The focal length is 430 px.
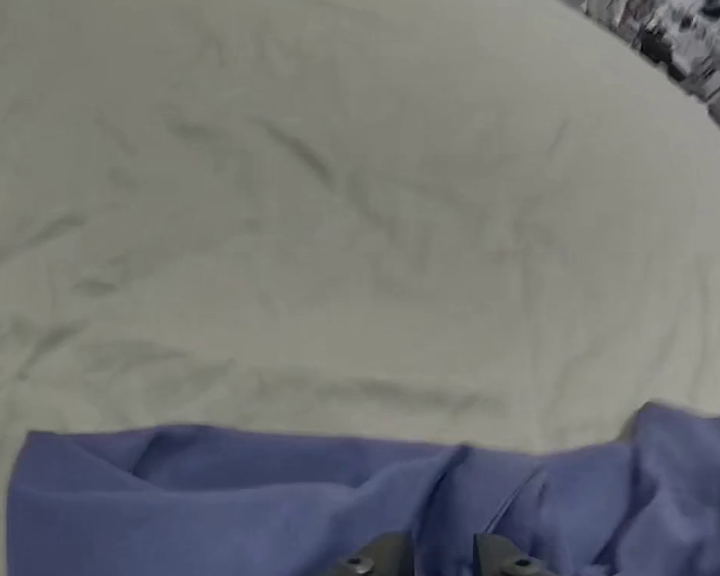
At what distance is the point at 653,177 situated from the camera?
1.409 ft

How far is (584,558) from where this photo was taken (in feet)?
0.510

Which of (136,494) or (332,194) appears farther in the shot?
(332,194)

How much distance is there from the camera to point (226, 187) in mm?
214

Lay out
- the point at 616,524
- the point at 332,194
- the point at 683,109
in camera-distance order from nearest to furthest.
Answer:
the point at 616,524 < the point at 332,194 < the point at 683,109

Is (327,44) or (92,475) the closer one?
(92,475)

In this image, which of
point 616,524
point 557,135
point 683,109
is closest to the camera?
point 616,524

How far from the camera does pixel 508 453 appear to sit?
176 millimetres

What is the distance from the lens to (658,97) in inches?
26.96

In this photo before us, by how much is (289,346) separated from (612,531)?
0.178 metres

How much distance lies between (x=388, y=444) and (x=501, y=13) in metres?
0.617

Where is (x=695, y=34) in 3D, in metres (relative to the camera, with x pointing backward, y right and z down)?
(-3.264, 3.395, -2.994)

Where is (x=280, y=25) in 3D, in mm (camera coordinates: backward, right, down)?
(-308, -71, -208)

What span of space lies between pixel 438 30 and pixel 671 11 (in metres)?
7.309

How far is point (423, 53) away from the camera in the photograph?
35.8cm

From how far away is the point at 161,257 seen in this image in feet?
0.602

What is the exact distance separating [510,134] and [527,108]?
0.069 metres

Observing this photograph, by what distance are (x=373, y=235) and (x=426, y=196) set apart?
2.05 inches

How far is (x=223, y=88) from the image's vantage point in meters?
0.250

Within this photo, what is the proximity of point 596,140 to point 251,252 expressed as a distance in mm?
393

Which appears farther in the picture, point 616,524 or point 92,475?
point 616,524

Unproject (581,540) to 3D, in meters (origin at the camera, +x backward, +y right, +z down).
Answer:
(-0.157, 0.099, 0.116)

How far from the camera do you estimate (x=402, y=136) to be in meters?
0.281
